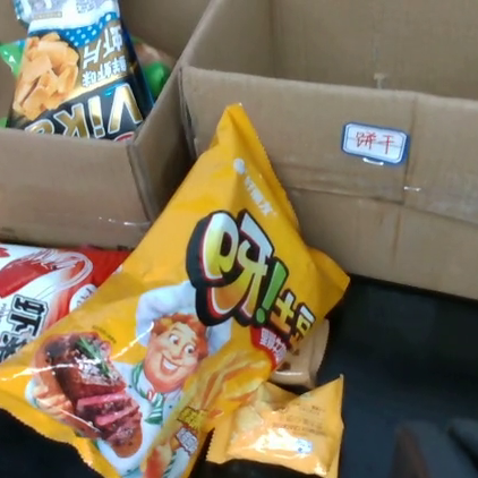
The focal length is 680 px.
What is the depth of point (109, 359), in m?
0.40
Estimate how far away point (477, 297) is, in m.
0.52
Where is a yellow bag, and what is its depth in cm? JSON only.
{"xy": [190, 329], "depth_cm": 41.8}
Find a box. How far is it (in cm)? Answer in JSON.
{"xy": [44, 193], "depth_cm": 54.6}
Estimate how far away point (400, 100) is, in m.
0.40
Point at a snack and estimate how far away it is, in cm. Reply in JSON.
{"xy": [78, 74], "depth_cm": 56.3}
